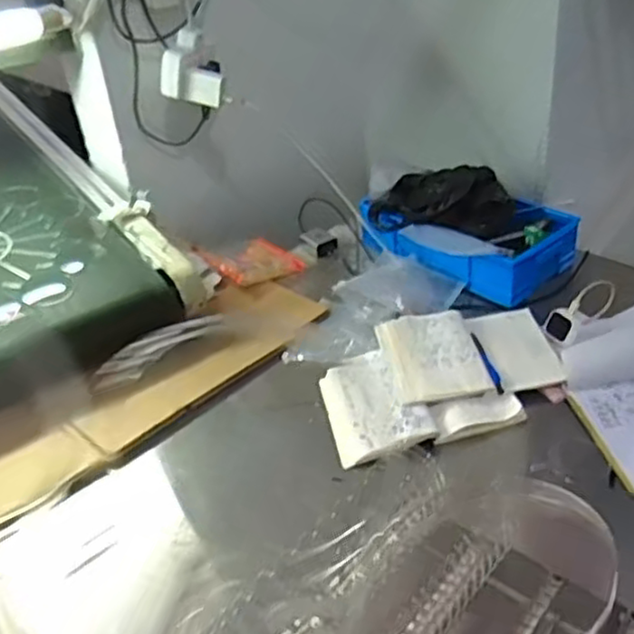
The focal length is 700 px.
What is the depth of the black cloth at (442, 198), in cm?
121.9
